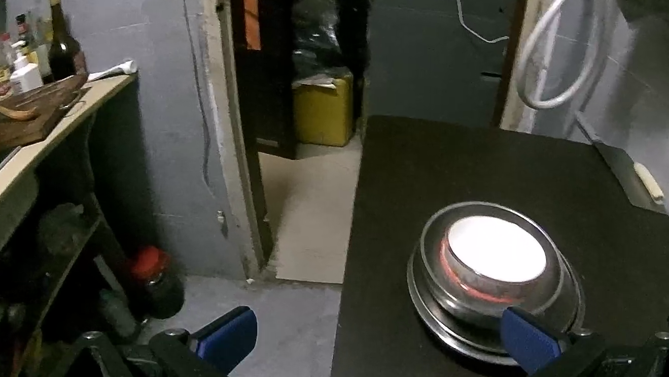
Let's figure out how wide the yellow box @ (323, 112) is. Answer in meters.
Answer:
0.29 m
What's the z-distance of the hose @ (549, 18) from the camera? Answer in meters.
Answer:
0.57 m
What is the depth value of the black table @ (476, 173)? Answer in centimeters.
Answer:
50 cm
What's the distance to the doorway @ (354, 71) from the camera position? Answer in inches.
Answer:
67 in
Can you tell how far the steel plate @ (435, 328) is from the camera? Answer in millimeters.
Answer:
282 mm
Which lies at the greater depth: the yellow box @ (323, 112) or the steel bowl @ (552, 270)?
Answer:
the yellow box
